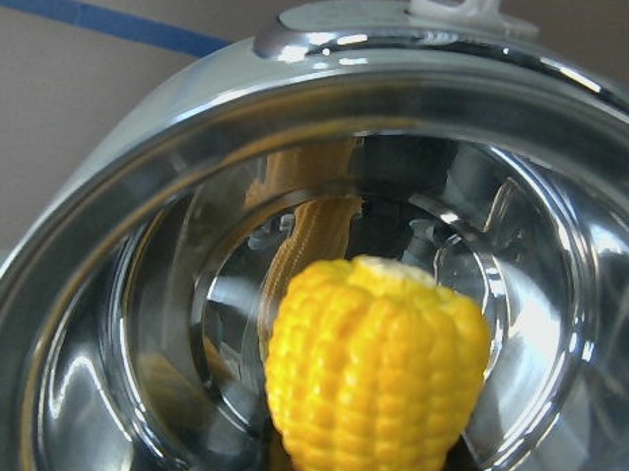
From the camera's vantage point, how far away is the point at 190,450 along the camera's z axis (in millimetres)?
246

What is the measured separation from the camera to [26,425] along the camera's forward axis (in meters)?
0.17

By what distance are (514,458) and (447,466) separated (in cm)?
15.7

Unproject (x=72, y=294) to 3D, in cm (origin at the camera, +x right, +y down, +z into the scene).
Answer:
(-6.4, 1.6, 16.6)

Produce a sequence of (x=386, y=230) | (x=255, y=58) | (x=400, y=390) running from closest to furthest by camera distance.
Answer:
(x=400, y=390), (x=255, y=58), (x=386, y=230)

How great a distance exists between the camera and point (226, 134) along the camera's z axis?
5.84 inches

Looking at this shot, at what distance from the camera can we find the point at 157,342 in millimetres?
239

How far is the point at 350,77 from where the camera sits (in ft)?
0.48

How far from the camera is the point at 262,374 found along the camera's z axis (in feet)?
0.77

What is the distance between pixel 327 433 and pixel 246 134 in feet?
0.23

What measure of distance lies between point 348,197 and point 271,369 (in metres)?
0.12

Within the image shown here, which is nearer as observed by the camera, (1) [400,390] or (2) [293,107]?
(1) [400,390]

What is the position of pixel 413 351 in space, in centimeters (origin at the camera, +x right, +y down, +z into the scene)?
(1.9, 2.3, 12.3)

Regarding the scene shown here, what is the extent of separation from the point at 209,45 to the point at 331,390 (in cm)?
18.8

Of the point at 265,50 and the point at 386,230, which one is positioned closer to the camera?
the point at 265,50

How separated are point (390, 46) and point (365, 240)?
0.350 ft

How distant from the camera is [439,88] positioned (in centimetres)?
14.7

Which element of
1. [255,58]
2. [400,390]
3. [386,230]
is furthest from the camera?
[386,230]

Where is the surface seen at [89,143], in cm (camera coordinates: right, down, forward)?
(-10.2, -4.2, 28.2)

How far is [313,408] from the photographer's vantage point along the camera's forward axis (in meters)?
0.13

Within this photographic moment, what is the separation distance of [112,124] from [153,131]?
0.483 ft

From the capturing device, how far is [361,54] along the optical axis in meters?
0.15

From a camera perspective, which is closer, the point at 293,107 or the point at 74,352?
the point at 293,107
